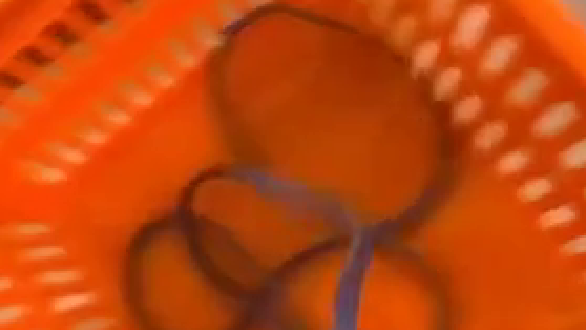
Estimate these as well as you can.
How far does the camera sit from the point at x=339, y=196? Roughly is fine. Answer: 16 centimeters.
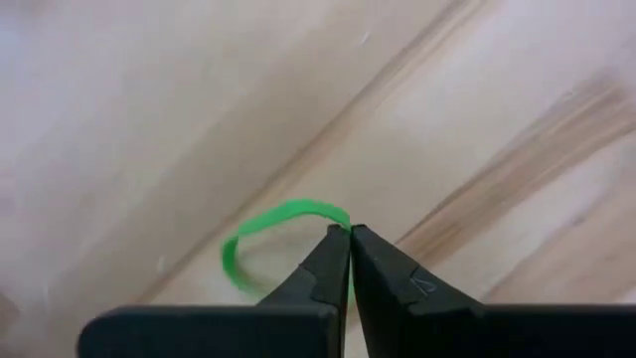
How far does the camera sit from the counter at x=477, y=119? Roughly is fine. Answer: 13 centimeters.
